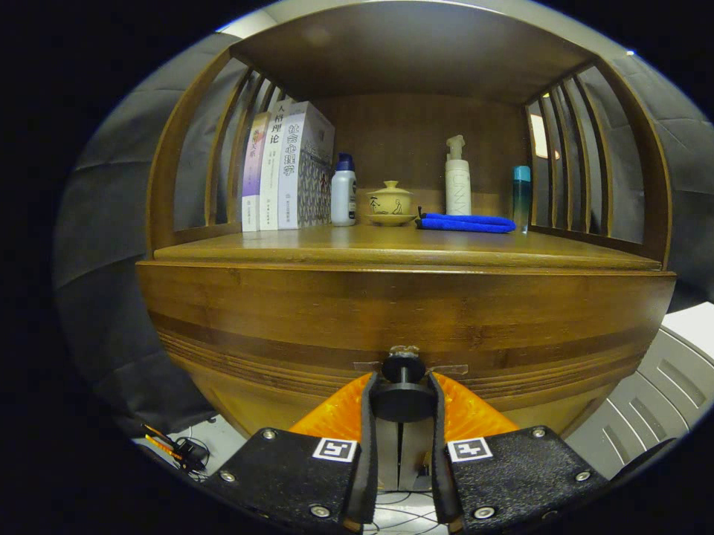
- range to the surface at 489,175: 47 centimeters.
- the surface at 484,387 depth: 13 centimeters.
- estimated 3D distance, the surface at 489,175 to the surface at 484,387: 53 centimeters.
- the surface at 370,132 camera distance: 49 centimeters.
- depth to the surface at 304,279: 14 centimeters.
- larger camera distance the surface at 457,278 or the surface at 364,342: The surface at 364,342.
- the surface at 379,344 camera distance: 14 centimeters.
